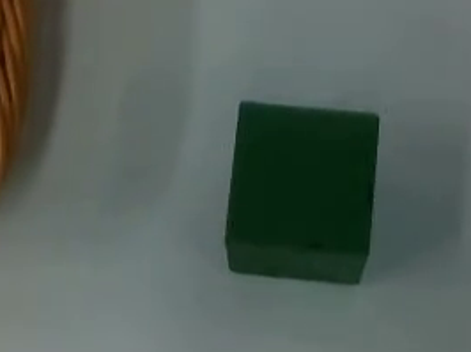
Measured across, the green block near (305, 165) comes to forty-seven millimetres.
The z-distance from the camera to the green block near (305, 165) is three hundred sixty millimetres.
